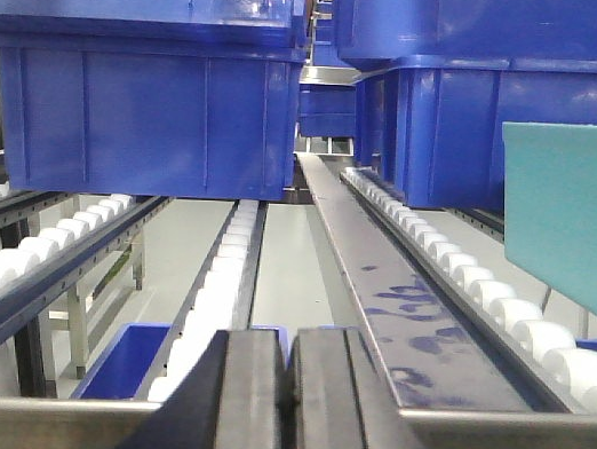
what depth is the rollers at <426, 243> at
Use inches. Roughly is fine. Digits only.
Answer: 18
Compute the norm of the vector from the blue bins at <152, 105> to the rollers at <426, 243>. Use inches. Roughly is fine. Digits only.
Answer: 13
Pick the farther one: the blue bins at <152, 105> or point <61, 245>.
Answer: blue bins at <152, 105>
Please estimate how far point <516, 300> lies from point <397, 15>. Use inches. Roughly is fine. Digits only.
Answer: 17
Which lies at a shorter distance from the camera: point <397, 15> or point <5, 297>?
Answer: point <5, 297>
